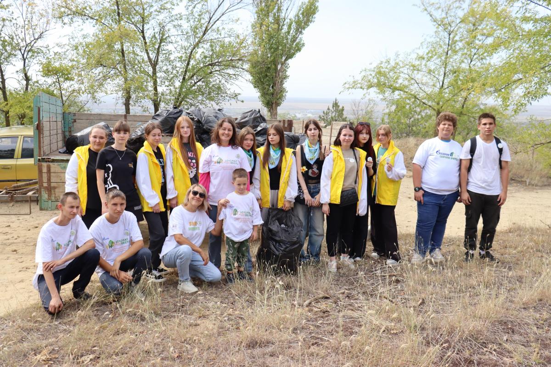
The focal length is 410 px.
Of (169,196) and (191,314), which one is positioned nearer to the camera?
(191,314)

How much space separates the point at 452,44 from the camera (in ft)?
52.9

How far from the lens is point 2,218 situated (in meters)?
8.01

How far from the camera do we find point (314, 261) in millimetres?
4629

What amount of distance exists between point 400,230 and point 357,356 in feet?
16.0

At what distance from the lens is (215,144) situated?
14.4 ft

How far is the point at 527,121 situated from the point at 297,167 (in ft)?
25.0

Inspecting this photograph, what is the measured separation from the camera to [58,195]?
5355mm

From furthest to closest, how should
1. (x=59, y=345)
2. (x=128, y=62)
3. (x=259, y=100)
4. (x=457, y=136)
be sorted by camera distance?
(x=259, y=100), (x=457, y=136), (x=128, y=62), (x=59, y=345)

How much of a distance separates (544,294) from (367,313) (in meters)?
1.83

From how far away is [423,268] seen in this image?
14.8 ft

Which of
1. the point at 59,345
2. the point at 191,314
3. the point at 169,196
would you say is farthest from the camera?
the point at 169,196

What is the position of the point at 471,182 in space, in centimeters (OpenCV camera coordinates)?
(221, -1, 460)

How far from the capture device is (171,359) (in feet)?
9.20

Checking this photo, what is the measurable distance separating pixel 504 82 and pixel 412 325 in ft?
20.6

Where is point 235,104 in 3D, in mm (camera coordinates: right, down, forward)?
(-1908, -3783, 19562)

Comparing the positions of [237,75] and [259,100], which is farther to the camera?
[259,100]

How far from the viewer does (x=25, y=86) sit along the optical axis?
15414 millimetres

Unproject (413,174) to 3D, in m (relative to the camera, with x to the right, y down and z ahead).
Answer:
(1.57, -0.10, 4.61)

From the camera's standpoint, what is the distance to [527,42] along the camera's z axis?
294 inches

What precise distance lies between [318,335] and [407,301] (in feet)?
3.44

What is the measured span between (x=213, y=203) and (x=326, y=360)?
2.15 meters

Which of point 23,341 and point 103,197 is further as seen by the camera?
point 103,197
